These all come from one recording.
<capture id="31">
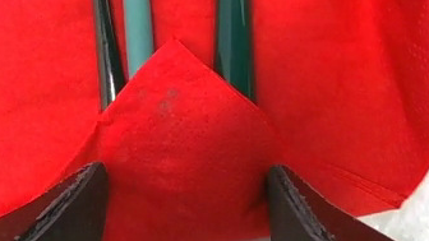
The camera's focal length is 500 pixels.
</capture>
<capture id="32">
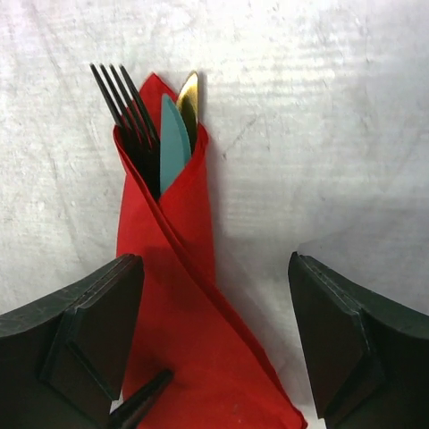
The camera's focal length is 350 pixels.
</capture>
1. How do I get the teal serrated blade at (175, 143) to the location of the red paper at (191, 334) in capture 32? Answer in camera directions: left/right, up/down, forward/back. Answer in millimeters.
right by 5 mm / down by 86 mm / forward by 21 mm
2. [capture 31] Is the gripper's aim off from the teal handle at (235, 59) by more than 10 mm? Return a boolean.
true
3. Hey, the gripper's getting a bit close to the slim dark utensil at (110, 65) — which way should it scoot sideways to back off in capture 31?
right
